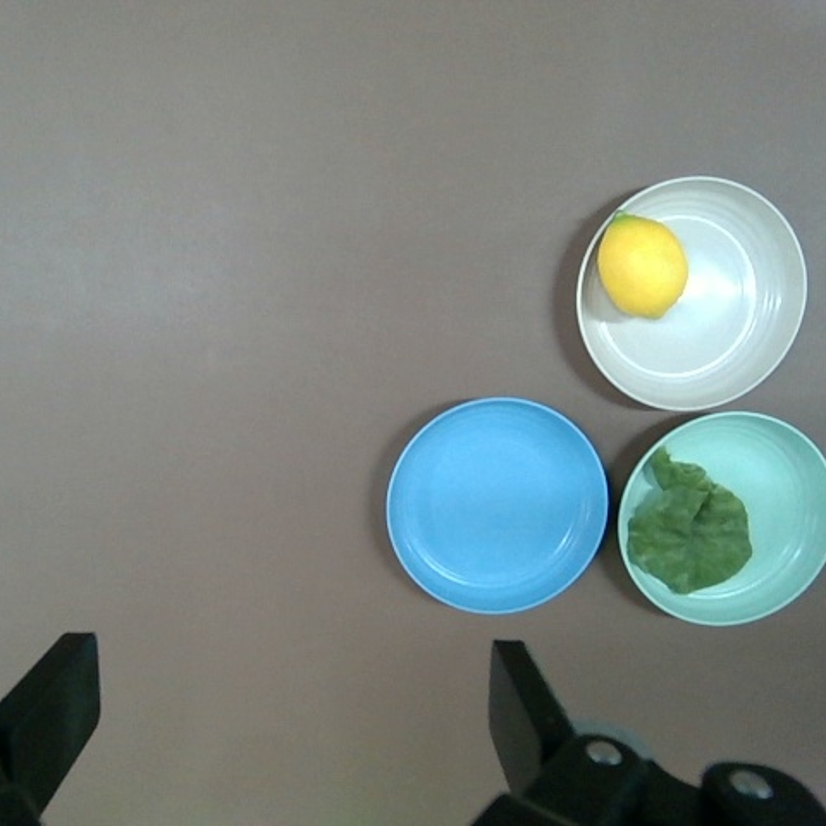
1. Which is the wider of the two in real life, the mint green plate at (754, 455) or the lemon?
the mint green plate
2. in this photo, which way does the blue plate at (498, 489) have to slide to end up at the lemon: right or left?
right
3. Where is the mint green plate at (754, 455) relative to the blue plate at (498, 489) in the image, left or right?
right
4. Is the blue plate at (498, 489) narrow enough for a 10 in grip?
yes
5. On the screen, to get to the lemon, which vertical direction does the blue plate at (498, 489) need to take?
up
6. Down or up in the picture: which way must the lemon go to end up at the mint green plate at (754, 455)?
down
